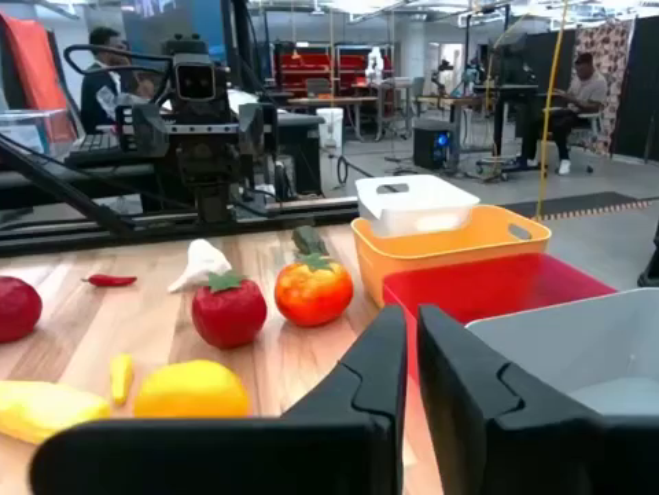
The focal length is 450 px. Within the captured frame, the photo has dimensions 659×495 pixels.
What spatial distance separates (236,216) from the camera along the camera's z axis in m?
0.783

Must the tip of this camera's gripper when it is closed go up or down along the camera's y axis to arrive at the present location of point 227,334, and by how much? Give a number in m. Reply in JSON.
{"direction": "down", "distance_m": 0.059}

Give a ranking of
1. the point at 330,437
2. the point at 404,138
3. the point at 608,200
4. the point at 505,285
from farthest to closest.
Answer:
the point at 404,138 → the point at 608,200 → the point at 505,285 → the point at 330,437

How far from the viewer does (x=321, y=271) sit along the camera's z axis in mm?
447

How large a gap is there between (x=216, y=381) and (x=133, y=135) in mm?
346

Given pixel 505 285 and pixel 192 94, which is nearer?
pixel 505 285

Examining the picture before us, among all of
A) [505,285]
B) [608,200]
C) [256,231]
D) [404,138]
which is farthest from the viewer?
[404,138]

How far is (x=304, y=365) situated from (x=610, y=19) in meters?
6.071

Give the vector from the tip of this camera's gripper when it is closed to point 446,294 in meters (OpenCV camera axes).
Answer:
(0.097, 0.028, 0.327)

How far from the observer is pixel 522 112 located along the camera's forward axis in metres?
4.559

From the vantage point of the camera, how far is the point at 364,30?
194.55 inches

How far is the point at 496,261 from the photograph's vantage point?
438 mm

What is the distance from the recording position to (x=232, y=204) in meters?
0.794

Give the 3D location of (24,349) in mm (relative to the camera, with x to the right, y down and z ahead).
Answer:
(-289, 97, 445)

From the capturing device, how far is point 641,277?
7.842 feet

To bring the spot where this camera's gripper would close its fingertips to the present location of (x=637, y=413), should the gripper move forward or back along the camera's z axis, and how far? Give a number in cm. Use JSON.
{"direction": "forward", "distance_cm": 20.2}

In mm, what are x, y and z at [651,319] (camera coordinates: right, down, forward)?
(256, 57, 332)

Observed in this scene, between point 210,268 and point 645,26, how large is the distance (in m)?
6.058

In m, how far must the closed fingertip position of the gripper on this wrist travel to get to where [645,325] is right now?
0.328

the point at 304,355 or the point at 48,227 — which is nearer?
the point at 304,355

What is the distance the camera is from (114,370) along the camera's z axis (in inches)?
15.10

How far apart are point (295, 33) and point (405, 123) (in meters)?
1.562

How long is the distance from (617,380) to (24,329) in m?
0.550

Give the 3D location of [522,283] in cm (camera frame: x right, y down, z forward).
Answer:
(20.3, 3.8, 45.3)

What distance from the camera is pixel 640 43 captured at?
4737 mm

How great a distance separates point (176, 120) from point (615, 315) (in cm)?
51.3

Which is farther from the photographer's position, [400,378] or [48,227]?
[48,227]
